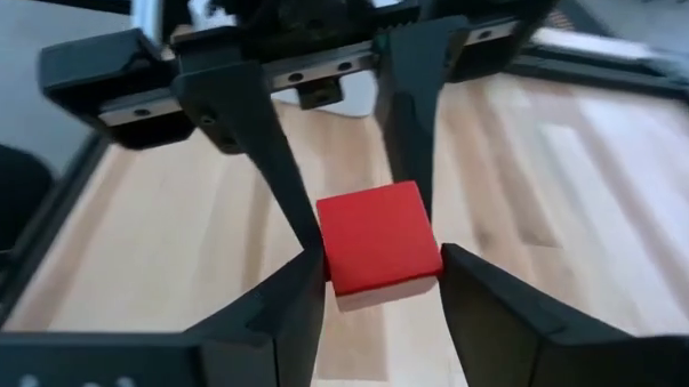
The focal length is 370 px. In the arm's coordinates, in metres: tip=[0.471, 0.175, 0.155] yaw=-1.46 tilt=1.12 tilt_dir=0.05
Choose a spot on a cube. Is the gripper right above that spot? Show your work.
Cube: pixel (377, 236)
Spot straight below the gripper: (385, 260)
Error right in the image ≈ -0.004 m
Error up in the image ≈ 0.002 m
Image right, in the arm's axes = (cos(yaw), sin(yaw)) = (cos(-1.46), sin(-1.46)) = (0.111, -0.994)
Image up, in the arm's axes = (-sin(yaw), cos(yaw)) = (0.994, 0.111)
Move = error right × image right + error up × image up = -0.004 × (0.111, -0.994) + 0.002 × (0.994, 0.111) = (0.002, 0.004) m
Target = tip + move = (0.471, 0.175) + (0.002, 0.004) = (0.473, 0.179) m
Length of the move = √(0.002² + 0.004²) = 0.004 m
Lined up (within 0.02 m)? 0.004 < 0.02, so yes
